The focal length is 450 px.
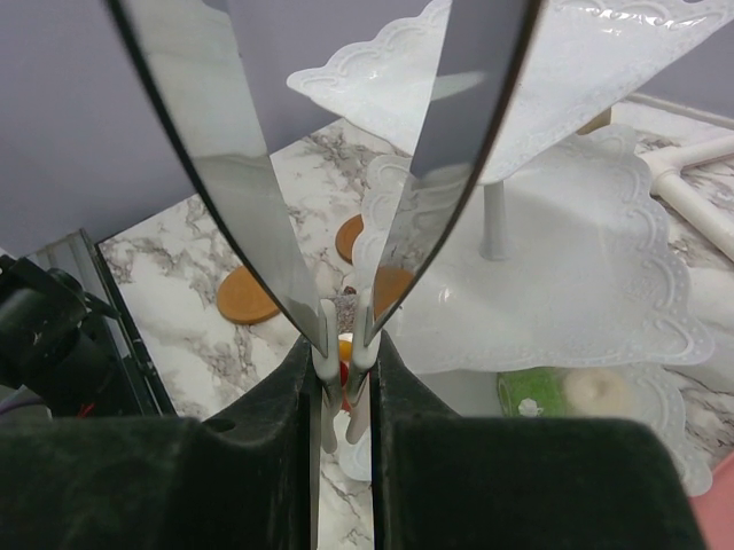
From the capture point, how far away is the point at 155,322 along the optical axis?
0.490 meters

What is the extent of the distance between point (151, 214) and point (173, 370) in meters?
0.329

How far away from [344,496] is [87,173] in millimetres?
538

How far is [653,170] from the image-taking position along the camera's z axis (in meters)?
0.480

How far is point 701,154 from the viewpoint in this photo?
49.6 centimetres

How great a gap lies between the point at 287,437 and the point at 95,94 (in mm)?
641

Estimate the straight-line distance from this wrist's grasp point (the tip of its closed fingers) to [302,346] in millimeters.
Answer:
27

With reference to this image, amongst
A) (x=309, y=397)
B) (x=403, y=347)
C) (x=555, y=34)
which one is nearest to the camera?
(x=309, y=397)

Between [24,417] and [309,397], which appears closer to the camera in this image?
[309,397]

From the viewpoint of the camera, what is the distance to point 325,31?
0.692m

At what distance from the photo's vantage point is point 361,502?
12.98 inches

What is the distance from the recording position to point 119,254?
58.5cm

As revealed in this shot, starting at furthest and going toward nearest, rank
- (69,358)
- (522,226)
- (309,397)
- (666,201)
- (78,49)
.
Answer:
(78,49) > (666,201) > (69,358) > (522,226) > (309,397)

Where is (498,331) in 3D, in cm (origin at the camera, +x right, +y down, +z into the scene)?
(7.2, 3.0, 25.3)

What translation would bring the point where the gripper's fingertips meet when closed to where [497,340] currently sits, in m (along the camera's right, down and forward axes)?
(0.076, 0.015, 0.099)

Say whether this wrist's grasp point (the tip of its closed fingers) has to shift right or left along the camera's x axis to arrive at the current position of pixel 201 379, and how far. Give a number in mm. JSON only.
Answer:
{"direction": "left", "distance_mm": 156}

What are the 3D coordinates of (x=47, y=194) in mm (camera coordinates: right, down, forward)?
(-422, -110, 581)

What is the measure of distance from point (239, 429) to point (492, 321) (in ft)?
0.686

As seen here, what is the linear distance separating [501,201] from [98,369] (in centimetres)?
39.0

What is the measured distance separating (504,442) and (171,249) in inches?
23.83

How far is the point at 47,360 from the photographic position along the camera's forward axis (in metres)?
0.367

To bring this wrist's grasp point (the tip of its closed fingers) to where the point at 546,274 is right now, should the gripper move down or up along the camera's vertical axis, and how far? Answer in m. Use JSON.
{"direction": "up", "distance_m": 0.022}

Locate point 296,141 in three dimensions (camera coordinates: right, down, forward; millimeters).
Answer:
(-125, -231, 757)

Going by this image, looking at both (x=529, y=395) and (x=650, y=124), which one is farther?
(x=650, y=124)

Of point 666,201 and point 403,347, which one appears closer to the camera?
point 403,347

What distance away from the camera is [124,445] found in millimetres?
33

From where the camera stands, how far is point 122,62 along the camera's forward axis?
55.6 cm
